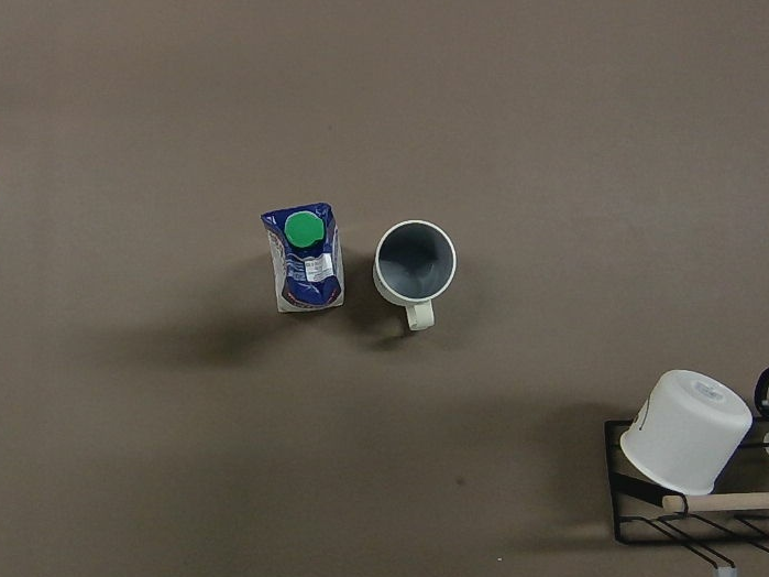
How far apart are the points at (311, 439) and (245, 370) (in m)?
0.11
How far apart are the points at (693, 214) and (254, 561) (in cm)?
63.1
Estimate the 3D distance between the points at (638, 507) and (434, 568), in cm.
23.4
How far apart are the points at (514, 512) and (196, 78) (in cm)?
61.3
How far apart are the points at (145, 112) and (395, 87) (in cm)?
29.4
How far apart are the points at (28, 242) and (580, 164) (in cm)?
64.2
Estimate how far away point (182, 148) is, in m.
0.88
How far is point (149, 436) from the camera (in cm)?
84.2
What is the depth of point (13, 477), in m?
0.83
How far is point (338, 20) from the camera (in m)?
0.89
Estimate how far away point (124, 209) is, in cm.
87.3
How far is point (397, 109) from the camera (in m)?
0.88
